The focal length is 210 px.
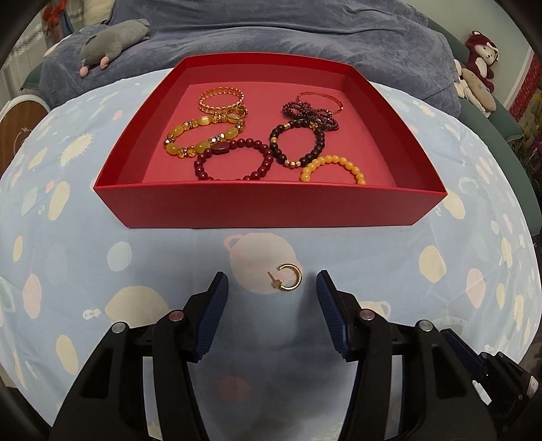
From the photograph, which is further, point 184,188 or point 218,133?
point 218,133

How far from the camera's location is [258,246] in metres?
0.135

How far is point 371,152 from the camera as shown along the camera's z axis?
0.198 meters

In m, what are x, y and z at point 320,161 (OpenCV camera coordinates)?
(0.043, -0.051, 0.175)

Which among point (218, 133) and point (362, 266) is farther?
point (218, 133)

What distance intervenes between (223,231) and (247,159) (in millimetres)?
70

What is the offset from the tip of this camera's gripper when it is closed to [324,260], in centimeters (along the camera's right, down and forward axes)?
(3.6, -0.8, 0.5)

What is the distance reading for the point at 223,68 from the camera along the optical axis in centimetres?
22.9

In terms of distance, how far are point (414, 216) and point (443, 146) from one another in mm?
236

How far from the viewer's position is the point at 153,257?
0.408 ft

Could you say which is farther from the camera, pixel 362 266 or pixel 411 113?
pixel 411 113

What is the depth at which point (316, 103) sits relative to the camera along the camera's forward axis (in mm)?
234

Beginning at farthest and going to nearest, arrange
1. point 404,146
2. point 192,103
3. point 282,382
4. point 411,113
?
point 411,113
point 192,103
point 404,146
point 282,382

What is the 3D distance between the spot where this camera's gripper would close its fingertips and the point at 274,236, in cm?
2.6

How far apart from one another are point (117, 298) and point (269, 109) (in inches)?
9.28

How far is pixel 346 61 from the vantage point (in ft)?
1.980

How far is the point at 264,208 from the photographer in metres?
0.119

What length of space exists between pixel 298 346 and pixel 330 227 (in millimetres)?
84

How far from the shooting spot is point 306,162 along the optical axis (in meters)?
0.171

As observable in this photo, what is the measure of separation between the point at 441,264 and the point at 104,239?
0.289 meters

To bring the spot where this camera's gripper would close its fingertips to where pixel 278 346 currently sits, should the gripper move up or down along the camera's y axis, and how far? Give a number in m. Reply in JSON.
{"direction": "down", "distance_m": 0.039}

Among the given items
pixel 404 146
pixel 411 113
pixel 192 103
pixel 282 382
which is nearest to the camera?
pixel 282 382

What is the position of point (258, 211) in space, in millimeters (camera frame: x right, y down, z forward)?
(-7, -5, 121)

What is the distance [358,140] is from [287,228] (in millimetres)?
141

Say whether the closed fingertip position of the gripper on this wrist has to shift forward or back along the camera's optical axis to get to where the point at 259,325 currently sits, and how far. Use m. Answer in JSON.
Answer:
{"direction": "back", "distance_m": 0.018}

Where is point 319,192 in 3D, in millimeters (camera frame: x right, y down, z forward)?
(25, -15, 107)

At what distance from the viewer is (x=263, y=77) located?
0.810 ft
